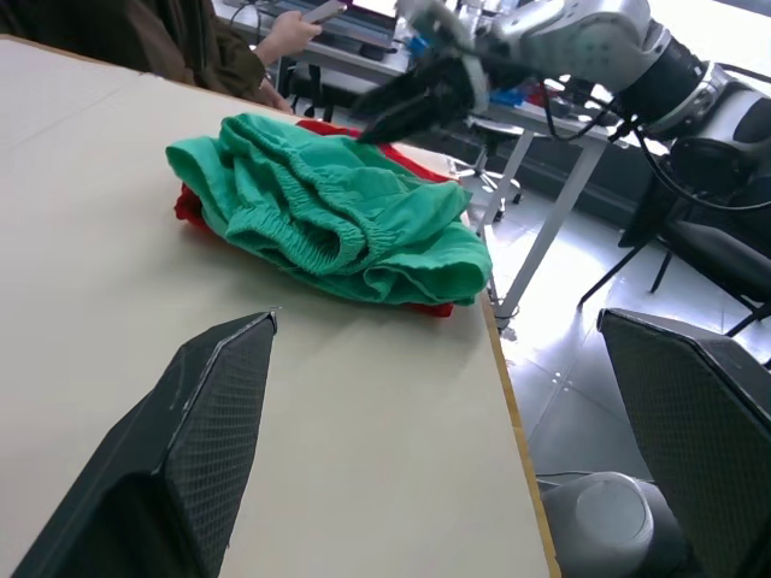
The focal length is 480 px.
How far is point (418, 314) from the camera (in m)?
0.32
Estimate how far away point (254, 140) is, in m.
0.33
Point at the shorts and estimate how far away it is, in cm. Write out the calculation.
Location: (339, 205)
Edge pixels: (176, 143), (487, 280)
Size in the image = sqrt((487 - 176)^2 + (280 - 143)^2) = 340 px
Physical size ≈ 22.3 cm
Distance = focal length * physical size / size in the image = 480 * 22.3 / 340 = 31.5 cm
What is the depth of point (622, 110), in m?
0.38
